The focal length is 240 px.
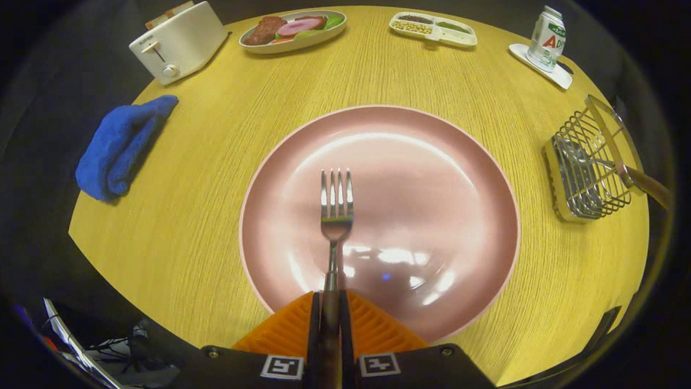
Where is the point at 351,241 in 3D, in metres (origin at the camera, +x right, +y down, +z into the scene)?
(0.004, 0.039, 0.165)

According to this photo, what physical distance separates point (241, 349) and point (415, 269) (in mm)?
124

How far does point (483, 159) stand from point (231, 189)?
0.711 feet

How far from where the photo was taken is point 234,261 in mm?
170

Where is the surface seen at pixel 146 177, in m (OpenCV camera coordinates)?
(-0.265, -0.030, 0.232)

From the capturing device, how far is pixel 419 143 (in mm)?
187

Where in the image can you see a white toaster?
[178, 42]

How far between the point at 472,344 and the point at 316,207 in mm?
178

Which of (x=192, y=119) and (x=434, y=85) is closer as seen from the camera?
(x=434, y=85)

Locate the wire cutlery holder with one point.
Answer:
(585, 167)

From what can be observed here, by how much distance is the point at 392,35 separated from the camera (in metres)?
0.300

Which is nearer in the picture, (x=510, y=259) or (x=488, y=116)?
(x=510, y=259)

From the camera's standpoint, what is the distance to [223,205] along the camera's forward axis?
0.194 meters

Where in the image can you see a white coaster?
(556,77)

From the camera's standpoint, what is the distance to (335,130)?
192 mm

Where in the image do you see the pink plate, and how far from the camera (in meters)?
(461, 171), 0.173 meters

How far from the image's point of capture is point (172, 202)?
0.205 meters

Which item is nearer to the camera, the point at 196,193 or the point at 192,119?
the point at 196,193

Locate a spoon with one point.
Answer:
[644, 182]

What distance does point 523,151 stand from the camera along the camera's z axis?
188 mm

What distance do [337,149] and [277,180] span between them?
2.26 inches

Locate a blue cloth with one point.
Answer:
[119,146]

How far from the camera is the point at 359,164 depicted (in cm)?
18.7
